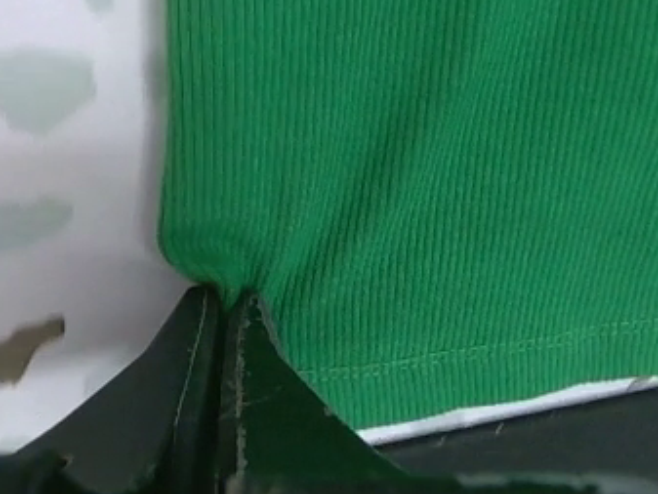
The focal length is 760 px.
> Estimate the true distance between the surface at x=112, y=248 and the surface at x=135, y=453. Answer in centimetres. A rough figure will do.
7 centimetres
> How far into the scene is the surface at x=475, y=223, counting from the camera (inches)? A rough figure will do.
6 inches
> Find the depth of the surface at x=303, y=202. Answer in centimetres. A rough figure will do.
14 centimetres
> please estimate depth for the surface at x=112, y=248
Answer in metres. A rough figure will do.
0.14 metres
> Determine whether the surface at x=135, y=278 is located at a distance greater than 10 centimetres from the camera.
yes
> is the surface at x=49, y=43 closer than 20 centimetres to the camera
yes
